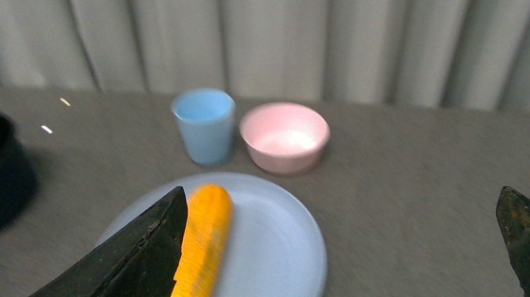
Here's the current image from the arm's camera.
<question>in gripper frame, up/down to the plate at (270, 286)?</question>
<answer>down by 26.5 centimeters</answer>
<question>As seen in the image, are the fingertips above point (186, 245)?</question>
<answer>yes</answer>
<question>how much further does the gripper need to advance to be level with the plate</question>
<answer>15.8 centimeters</answer>
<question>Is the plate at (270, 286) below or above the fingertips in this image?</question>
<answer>below</answer>
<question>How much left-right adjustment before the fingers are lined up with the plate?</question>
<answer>left by 4.1 centimeters</answer>
